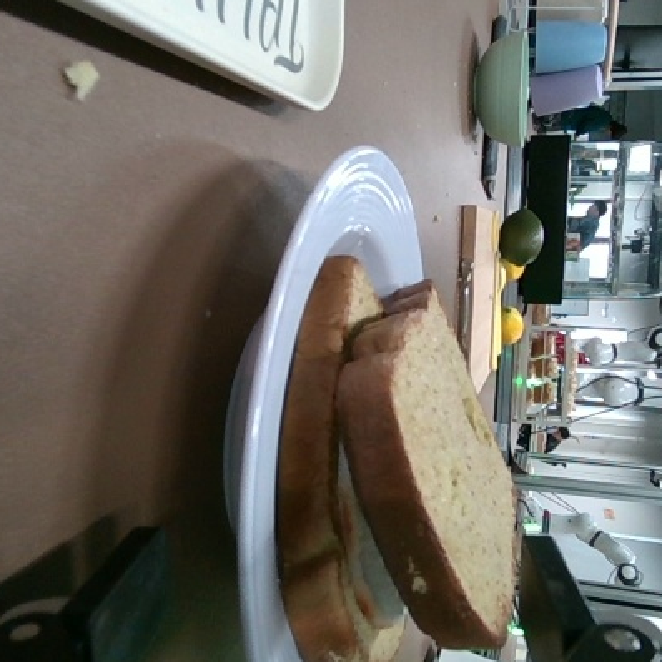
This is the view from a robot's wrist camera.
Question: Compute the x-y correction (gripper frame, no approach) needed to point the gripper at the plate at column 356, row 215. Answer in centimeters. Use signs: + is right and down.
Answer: [0.1, -9.6]

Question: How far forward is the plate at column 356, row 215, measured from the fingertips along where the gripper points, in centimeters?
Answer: 8.3

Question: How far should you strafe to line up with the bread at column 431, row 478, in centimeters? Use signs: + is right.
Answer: 2.5

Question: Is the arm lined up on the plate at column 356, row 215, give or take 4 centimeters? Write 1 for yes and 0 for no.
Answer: 0

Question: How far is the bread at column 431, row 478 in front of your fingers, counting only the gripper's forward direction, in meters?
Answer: 0.034

